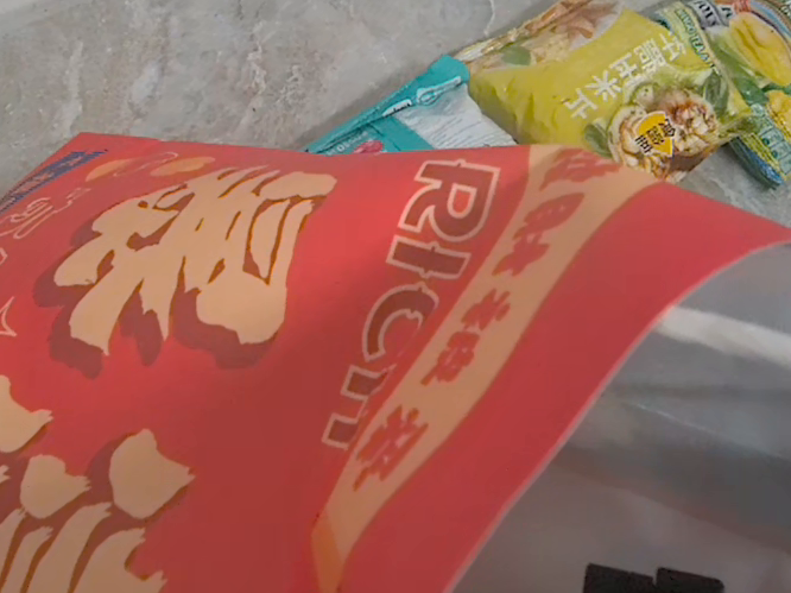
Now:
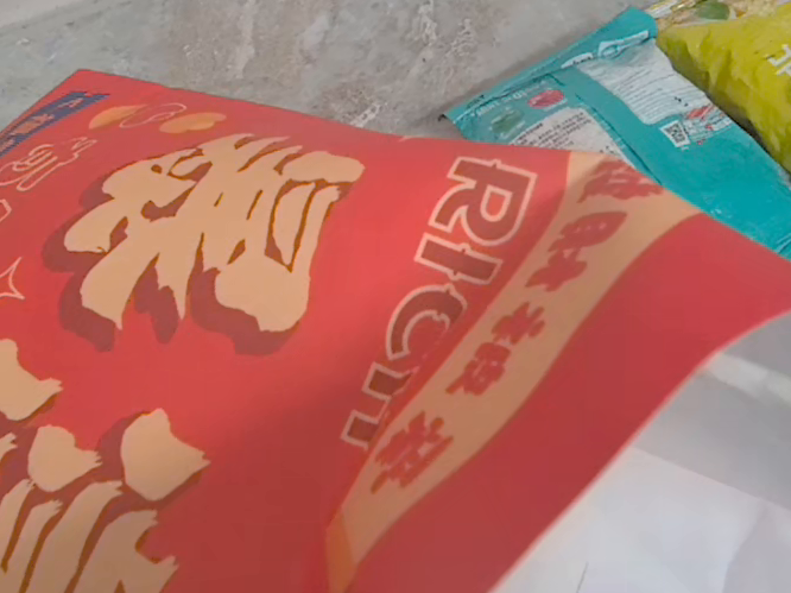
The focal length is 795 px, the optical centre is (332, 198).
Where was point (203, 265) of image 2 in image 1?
moved
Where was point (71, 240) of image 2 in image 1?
moved
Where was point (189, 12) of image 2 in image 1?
[9, 69]
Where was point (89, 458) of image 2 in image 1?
moved
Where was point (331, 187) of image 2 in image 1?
moved
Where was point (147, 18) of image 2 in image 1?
out of view
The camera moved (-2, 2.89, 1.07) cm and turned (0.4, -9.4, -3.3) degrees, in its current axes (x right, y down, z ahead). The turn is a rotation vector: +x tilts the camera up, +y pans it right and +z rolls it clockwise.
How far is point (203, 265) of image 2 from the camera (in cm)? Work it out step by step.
In image 1: it moved, so can't triangulate
Estimated depth: about 13.0 cm
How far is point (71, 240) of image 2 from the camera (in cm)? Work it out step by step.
In image 1: it moved, so can't triangulate
Estimated depth: about 14.6 cm
